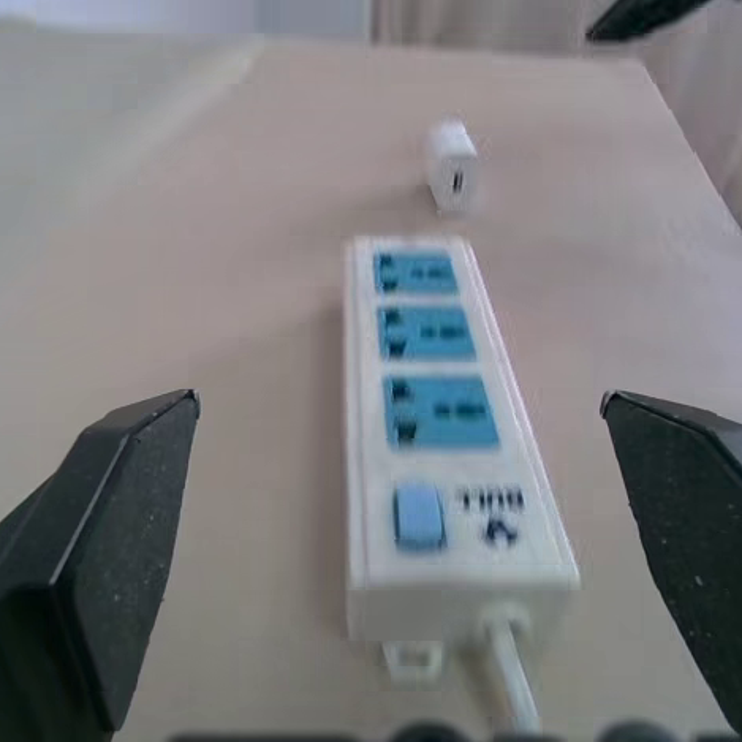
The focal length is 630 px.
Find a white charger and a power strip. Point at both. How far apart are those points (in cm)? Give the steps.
White charger: at (451, 152), depth ~ 35.2 cm
Power strip: at (458, 543), depth ~ 15.4 cm
Difference in the image plane ~ 16.7 cm
Depth difference = 35.2 - 15.4 = 19.8 cm
Distance = sqrt(difference in the image plane**2 + depth difference**2) = sqrt(16.7**2 + 19.8**2) = 25.9 cm
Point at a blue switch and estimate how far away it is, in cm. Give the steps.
Location: (420, 524)
Edges: (420, 484), (420, 551)
Span in the image = 551 - 484 = 67 px
True span ~ 1.8 cm
Depth = focal length * true span / span in the image = 630 * 1.8 / 67 = 16.9 cm
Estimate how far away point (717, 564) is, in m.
0.073
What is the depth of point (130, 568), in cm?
7.3
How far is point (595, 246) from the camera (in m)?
0.343
